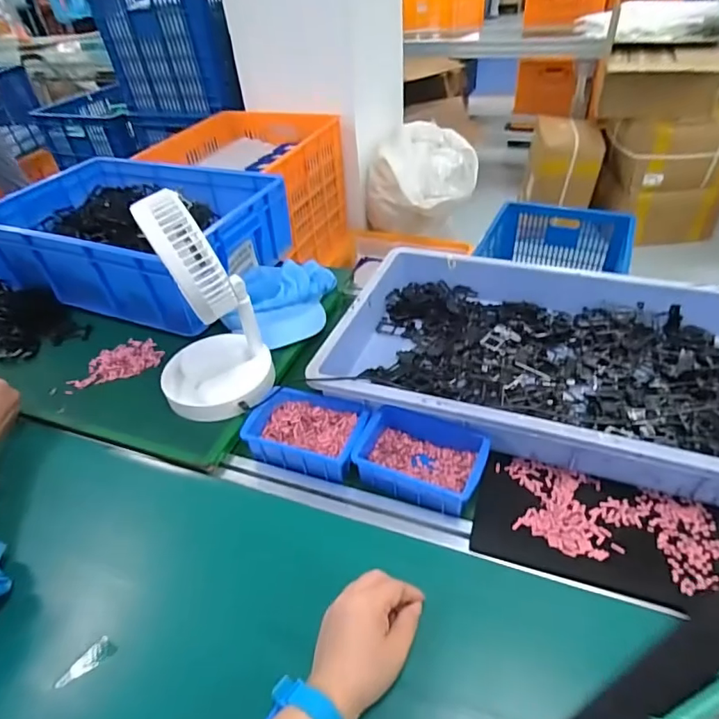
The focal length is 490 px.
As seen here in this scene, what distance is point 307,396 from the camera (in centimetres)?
66.7

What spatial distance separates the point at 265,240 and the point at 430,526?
60.4 centimetres

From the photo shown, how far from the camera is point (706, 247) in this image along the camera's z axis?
2.286 m

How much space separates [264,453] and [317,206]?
1080mm

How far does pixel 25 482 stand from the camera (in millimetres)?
638

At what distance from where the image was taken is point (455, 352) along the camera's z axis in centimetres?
74.0

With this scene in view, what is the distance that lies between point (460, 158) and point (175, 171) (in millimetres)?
906

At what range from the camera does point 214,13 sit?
4.655 ft

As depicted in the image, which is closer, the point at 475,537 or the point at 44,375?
the point at 475,537

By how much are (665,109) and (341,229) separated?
4.723 feet

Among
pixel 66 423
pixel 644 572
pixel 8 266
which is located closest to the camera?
pixel 644 572

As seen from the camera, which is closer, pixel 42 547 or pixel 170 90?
pixel 42 547

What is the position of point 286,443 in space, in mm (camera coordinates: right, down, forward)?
(-96, 110, 641)

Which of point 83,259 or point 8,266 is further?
point 8,266

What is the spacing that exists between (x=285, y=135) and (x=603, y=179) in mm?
1527

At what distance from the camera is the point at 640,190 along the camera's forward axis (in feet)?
7.060

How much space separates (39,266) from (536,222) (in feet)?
5.624

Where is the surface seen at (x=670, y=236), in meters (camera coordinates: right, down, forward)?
(1.502, -0.590, 2.388)

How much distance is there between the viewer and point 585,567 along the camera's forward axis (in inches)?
19.58

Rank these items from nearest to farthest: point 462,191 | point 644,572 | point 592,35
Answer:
point 644,572, point 462,191, point 592,35

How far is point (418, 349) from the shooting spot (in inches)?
29.99

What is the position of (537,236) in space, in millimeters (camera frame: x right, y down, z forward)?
(714, -492, 1983)

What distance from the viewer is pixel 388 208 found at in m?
1.741
